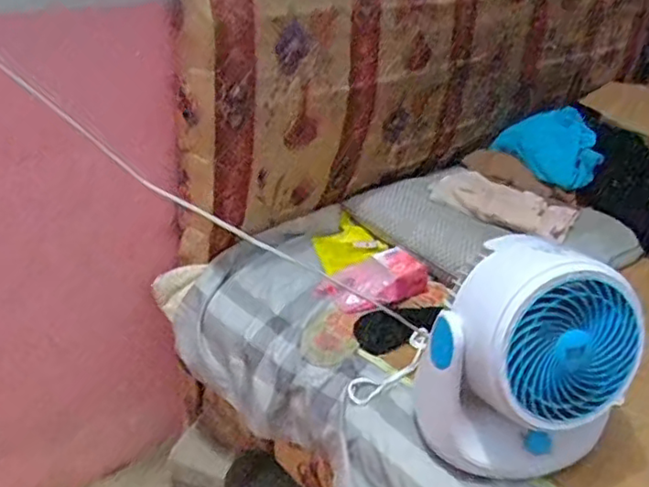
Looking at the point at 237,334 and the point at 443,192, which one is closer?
the point at 237,334

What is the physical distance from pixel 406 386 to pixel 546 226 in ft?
1.381

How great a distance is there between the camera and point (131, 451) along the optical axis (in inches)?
45.06

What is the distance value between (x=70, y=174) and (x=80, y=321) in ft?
0.890

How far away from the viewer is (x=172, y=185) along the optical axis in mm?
949

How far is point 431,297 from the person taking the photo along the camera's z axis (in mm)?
1008

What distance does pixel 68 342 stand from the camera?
102.5 cm

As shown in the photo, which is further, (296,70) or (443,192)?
(443,192)

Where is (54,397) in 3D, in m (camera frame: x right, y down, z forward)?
(-0.444, 0.254, 1.055)

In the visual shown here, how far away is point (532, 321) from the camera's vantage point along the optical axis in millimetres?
621

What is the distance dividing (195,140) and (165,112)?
5.9 centimetres

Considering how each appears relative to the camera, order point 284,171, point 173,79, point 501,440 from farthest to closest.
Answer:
point 284,171
point 173,79
point 501,440

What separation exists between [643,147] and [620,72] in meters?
0.294

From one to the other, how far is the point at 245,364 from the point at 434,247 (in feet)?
1.253

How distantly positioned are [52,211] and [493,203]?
0.714 metres

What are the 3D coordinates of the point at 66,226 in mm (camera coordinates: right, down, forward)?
(-367, -24, 912)

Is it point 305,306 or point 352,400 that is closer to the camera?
point 352,400

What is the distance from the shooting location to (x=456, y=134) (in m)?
1.394

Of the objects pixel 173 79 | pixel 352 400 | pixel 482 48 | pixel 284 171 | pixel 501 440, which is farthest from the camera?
pixel 482 48

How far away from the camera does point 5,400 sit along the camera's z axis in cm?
100.3

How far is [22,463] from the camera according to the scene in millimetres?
1072

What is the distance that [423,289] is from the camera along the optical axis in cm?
99.7

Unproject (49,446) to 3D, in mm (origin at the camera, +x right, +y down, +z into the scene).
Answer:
(-464, 343, 1084)
